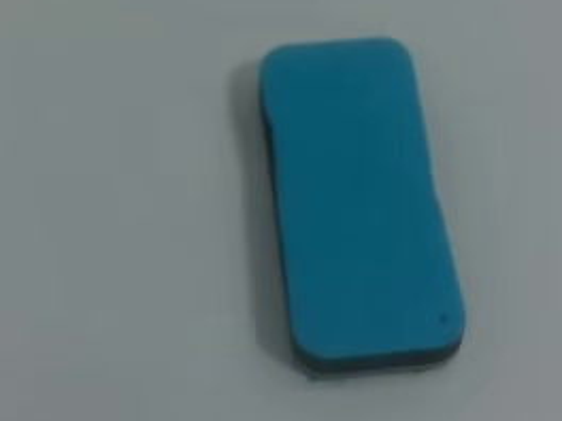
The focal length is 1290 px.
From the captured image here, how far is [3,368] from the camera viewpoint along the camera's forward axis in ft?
1.166

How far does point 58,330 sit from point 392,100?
11.7 cm

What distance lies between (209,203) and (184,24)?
6.5 centimetres

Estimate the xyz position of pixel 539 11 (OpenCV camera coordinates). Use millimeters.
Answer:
(83, -64, 413)

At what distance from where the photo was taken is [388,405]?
13.90 inches

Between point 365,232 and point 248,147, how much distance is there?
0.052m

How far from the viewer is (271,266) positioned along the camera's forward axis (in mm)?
371

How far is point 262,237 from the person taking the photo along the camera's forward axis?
0.375 metres

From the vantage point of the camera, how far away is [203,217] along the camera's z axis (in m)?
0.378

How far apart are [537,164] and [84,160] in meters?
0.136

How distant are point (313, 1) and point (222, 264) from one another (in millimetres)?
98

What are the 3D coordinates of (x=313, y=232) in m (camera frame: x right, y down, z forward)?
(0.009, 0.006, 0.358)

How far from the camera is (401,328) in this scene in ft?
1.141

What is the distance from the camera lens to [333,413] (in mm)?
352

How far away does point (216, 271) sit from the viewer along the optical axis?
0.370 meters

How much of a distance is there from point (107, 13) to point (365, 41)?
8.5cm

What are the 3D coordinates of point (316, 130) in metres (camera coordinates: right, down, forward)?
(0.010, -0.023, 0.373)

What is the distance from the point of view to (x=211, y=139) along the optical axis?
390 millimetres
